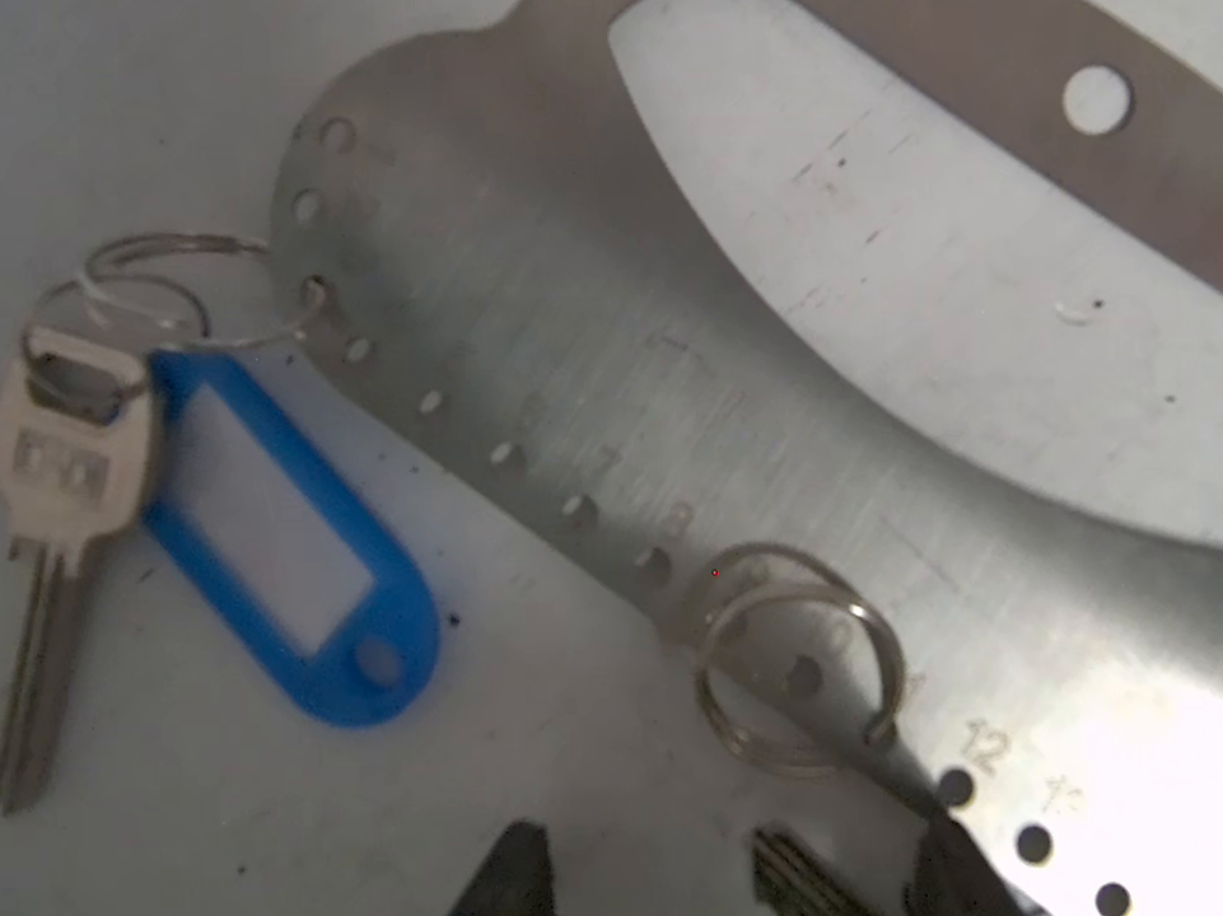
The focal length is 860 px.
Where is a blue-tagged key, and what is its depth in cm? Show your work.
Location: (258, 519)
Endpoints: (166, 418), (413, 699)
Size in the image = √((413 - 166)² + (699 - 418)²) = 374 px
True size ≈ 4.4 cm
Depth = focal length × true size / size in the image = 860 × 4.4 / 374 = 10.1 cm
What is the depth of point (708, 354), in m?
0.101
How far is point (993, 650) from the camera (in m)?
0.098
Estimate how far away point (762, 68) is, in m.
0.103
